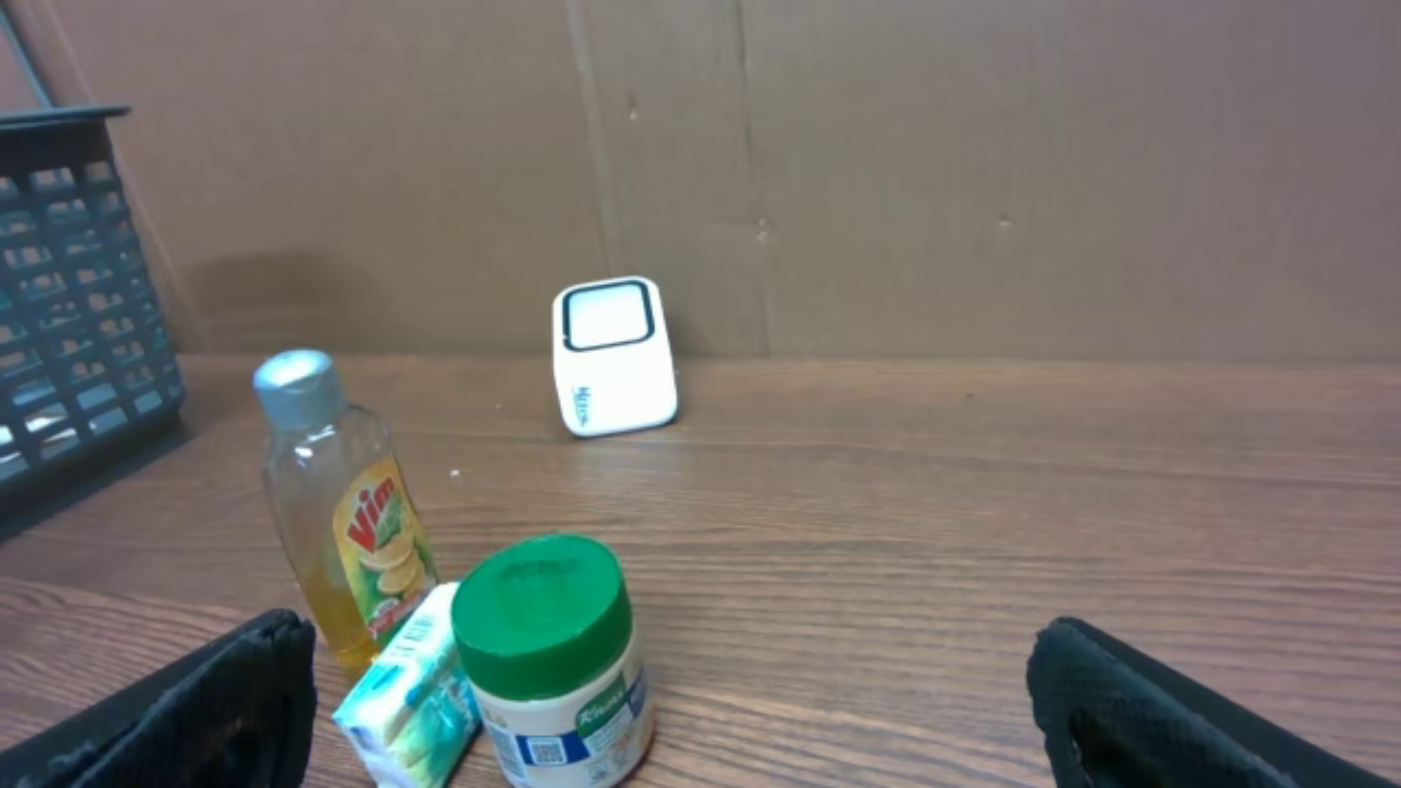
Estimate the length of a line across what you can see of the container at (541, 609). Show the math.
Actual span ~ 6.0 cm
Edges: (474, 686), (638, 645)
Span in the image = sqrt((638 - 474)**2 + (686 - 645)**2) = 169 px
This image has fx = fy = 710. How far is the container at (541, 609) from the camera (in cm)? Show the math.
Distance = focal length * actual span / span in the image = 710 * 6.0 / 169 = 25.2 cm
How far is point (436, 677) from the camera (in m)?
0.29
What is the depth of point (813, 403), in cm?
55.9
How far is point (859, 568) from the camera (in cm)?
38.1
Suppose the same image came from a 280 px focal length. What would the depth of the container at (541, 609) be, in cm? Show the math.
Distance = focal length * actual span / span in the image = 280 * 6.0 / 169 = 9.9 cm
